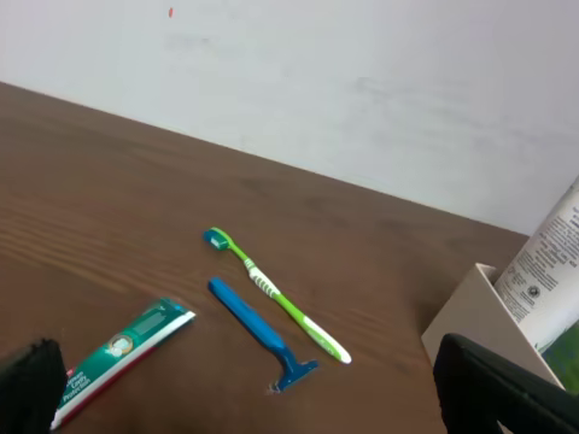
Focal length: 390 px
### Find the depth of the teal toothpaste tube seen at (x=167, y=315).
About 11.7 inches

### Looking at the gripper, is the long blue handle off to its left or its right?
Right

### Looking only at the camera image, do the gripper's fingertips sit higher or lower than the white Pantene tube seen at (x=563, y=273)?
Lower

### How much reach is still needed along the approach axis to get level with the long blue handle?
About 6.2 inches

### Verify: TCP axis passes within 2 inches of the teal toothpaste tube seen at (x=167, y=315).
No

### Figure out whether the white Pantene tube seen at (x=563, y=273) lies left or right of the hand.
Right

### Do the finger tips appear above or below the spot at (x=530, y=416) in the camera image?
Above

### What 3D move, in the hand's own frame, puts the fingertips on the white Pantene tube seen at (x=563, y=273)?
8.2 inches right, then 2.8 inches down, then 5.5 inches forward

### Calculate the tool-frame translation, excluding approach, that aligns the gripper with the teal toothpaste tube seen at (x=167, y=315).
2.2 inches left, then 4.9 inches down

